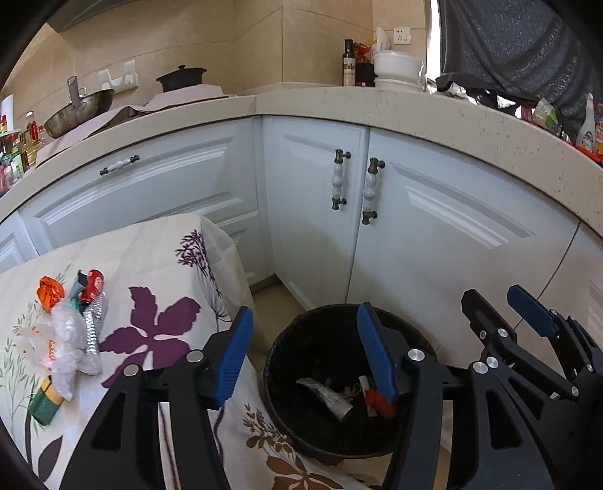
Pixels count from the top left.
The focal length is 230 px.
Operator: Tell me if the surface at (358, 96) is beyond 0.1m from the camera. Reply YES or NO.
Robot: YES
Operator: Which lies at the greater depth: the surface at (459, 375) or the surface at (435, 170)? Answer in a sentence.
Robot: In terms of distance to the camera, between the surface at (459, 375) and the surface at (435, 170) the larger belongs to the surface at (435, 170).
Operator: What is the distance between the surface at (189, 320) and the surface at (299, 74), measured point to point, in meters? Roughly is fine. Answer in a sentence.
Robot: The estimated distance from the surface at (299, 74) to the surface at (189, 320) is 0.81m.
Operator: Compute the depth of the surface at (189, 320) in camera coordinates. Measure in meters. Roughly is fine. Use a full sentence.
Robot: The camera's distance to the surface at (189, 320) comes out to 0.17m.
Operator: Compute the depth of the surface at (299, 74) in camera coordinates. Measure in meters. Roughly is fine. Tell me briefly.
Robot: The depth at the surface at (299, 74) is 0.62m.
